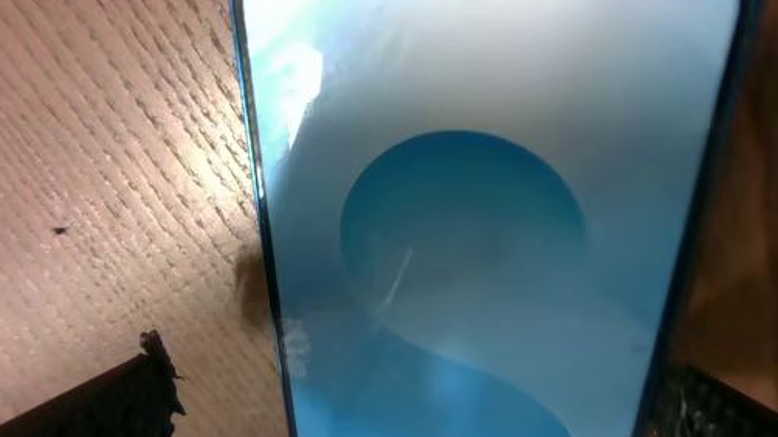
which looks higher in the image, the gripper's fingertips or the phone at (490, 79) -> The phone at (490, 79) is higher in the image.
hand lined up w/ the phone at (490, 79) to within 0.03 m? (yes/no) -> no
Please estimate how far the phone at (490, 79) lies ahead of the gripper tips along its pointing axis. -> Around 0.011 m to go.
